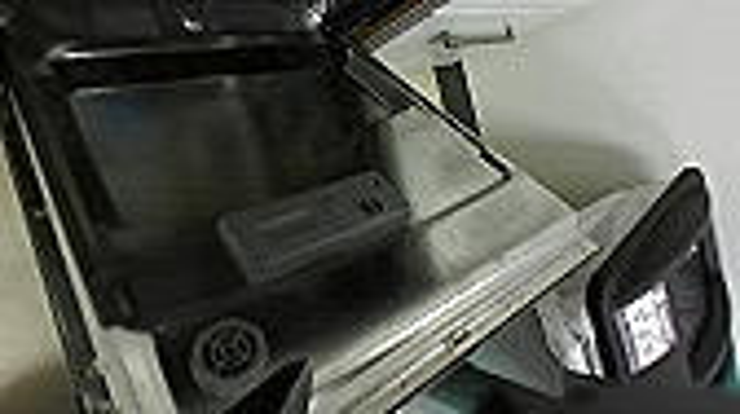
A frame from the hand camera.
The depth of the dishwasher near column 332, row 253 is 0.421 meters.
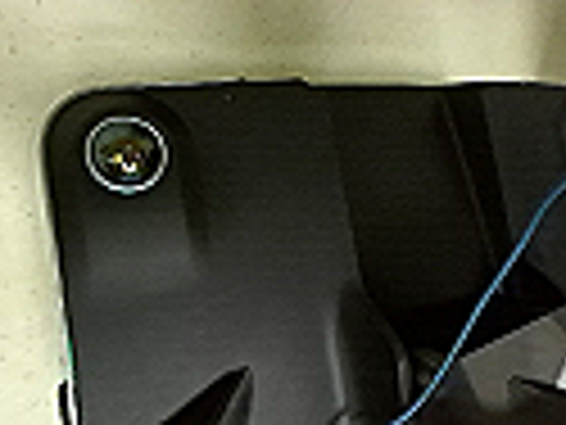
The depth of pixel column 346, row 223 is 0.354 meters.
